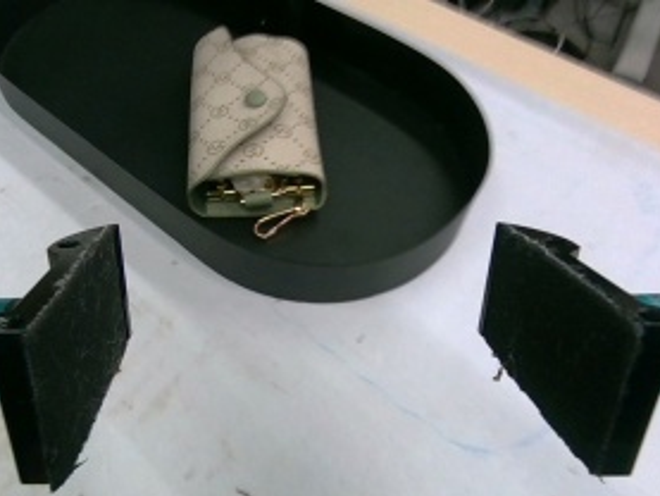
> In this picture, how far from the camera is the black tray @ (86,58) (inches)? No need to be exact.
I'd say 12 inches.
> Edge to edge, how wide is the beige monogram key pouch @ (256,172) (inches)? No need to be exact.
Best guess: 2 inches.
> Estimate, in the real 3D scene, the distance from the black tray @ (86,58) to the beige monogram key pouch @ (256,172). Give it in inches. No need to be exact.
Approximately 6 inches.
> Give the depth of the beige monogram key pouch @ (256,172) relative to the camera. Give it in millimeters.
Somewhere near 225 millimeters.
